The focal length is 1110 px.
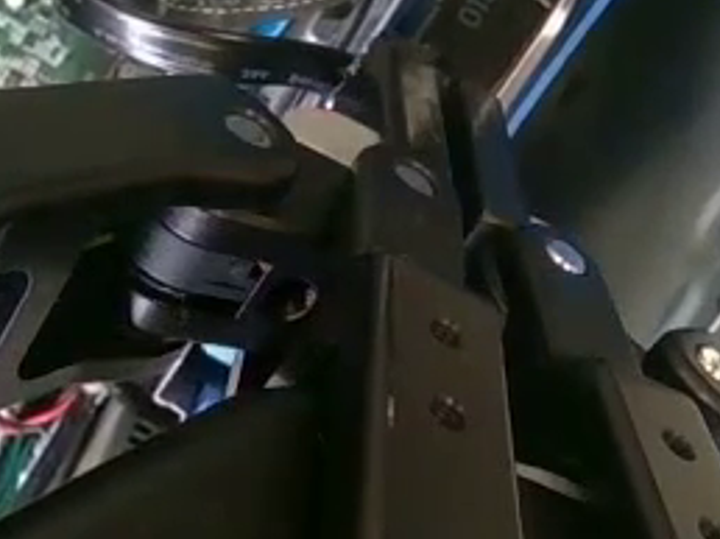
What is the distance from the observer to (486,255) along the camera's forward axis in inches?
5.09

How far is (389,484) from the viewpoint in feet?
0.253

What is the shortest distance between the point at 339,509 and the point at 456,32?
103 mm

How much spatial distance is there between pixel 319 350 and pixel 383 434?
19 mm

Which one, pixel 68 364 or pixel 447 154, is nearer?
pixel 68 364

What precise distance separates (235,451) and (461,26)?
97mm

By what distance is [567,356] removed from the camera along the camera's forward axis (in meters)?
0.108

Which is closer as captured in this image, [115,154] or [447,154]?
[115,154]

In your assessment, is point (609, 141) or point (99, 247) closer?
point (99, 247)

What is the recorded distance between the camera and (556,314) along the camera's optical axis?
115 mm

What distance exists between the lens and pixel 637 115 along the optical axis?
0.245 metres

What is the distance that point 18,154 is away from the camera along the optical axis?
0.092 metres

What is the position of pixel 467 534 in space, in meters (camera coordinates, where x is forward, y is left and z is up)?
(0.077, -0.007, -0.018)

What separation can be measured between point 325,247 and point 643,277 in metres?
0.111

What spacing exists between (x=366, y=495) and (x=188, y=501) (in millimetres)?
13

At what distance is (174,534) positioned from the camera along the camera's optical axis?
0.248ft

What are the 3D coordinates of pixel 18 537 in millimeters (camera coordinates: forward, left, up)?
(70, 21, -16)

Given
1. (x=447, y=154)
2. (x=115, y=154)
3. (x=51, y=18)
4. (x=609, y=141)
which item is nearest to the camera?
(x=115, y=154)

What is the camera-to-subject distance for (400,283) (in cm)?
10.0

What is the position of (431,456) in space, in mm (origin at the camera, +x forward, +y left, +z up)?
(82, -5, -13)

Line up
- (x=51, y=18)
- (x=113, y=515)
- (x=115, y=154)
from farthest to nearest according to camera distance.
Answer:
(x=51, y=18) > (x=115, y=154) > (x=113, y=515)

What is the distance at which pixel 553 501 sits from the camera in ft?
0.309

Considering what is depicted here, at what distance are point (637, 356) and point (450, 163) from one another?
3.9 centimetres
